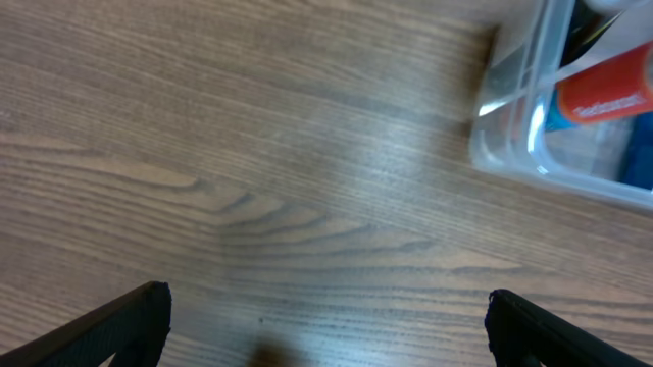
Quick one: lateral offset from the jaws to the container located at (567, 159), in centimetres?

Close to 17.7 centimetres to the right.

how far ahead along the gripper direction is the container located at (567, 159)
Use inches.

Looks like 6.1 inches.

